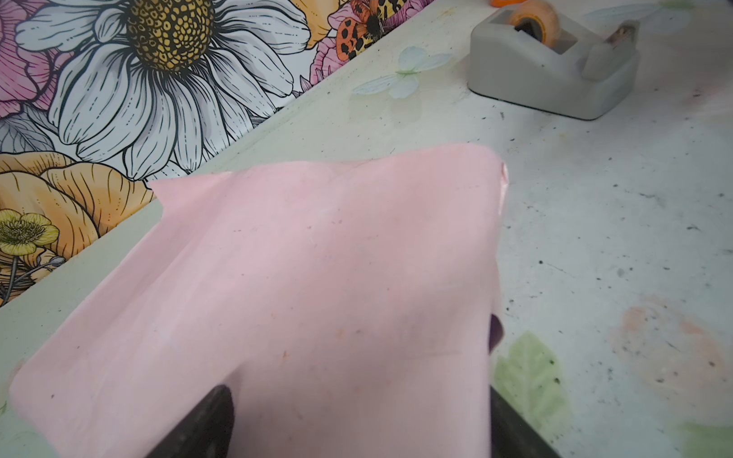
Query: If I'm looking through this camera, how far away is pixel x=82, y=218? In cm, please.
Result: About 36.7 cm
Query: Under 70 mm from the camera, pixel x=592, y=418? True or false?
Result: False
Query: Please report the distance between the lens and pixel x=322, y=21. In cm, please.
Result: About 43.1 cm
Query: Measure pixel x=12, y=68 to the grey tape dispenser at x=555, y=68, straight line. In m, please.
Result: About 0.484 m
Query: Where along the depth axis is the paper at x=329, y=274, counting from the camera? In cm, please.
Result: About 11.2 cm
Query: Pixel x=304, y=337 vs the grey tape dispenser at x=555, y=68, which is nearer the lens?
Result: Pixel x=304, y=337
